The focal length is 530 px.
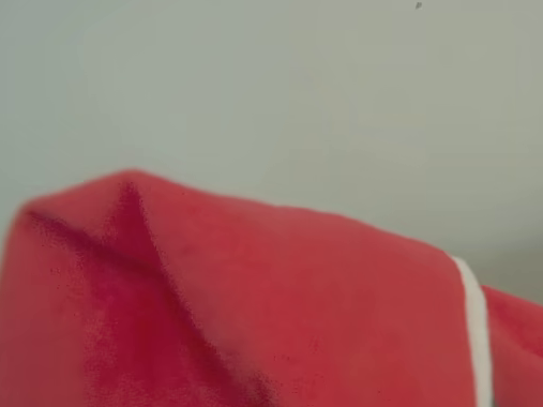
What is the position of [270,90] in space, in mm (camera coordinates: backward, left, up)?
(-433, -1, 86)

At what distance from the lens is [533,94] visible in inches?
18.15

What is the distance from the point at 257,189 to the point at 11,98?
174 mm

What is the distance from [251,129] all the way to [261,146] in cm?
1.7

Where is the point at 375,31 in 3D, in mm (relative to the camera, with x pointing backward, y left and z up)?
(-419, -80, 134)

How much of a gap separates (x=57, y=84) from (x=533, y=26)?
36.8cm

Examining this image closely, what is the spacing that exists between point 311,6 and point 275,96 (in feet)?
0.234

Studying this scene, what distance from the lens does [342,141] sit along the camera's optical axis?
0.460m

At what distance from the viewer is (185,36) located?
1.337 ft

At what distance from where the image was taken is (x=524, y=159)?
0.494m

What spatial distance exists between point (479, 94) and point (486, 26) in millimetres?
58

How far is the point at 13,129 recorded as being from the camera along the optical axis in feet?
1.386

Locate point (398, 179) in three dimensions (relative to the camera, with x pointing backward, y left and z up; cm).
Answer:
(-48.6, -11.6, 2.4)

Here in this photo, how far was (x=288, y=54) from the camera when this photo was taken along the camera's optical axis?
421mm

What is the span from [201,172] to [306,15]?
14.7 cm

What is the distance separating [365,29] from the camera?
418mm

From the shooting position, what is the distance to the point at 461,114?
46.2cm

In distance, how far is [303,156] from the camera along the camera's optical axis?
46.3 cm
